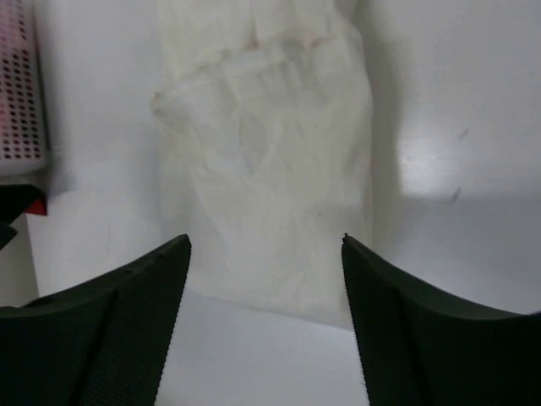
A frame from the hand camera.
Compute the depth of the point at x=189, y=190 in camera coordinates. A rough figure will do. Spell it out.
Three hundred three millimetres.
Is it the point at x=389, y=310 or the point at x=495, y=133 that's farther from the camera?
The point at x=495, y=133.
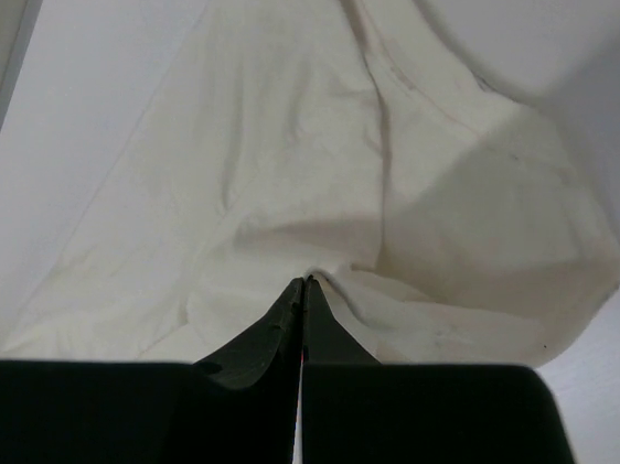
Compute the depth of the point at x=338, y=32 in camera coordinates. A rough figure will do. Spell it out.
Two hundred twenty-five millimetres.
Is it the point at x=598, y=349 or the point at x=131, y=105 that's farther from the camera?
The point at x=131, y=105.
